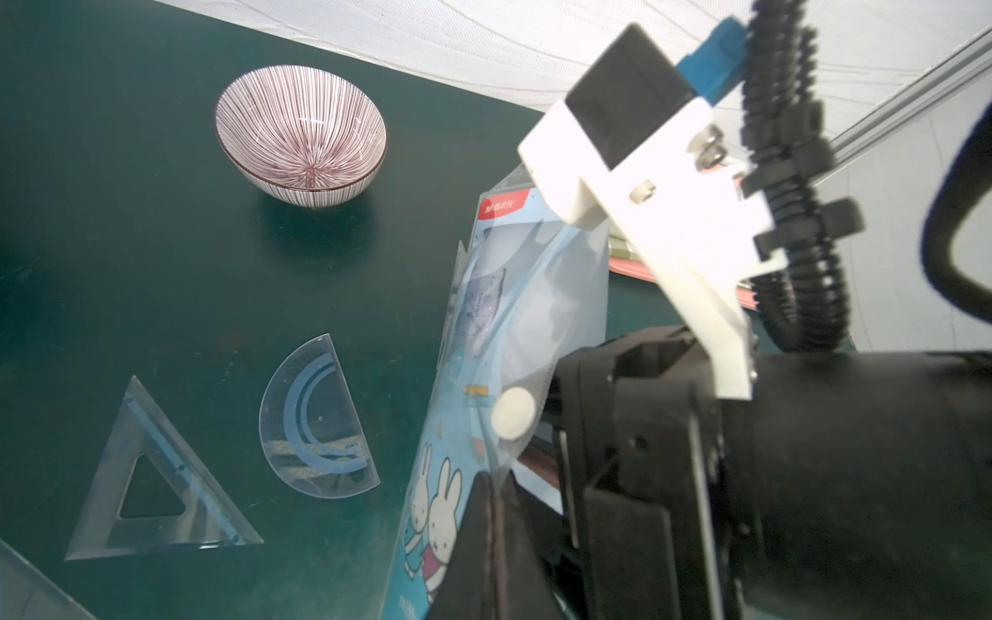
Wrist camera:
Quick question, how long is the protractor at pixel (316, 425) in inches? No need to be exact. Somewhere around 4 inches.
How far away from the viewer does the striped bowl at pixel (300, 134) sit in inches? No need to be exact. The depth is 11 inches.
What's the depth to the protractor at pixel (316, 425) in inches? No need to be exact. Looks like 9 inches.
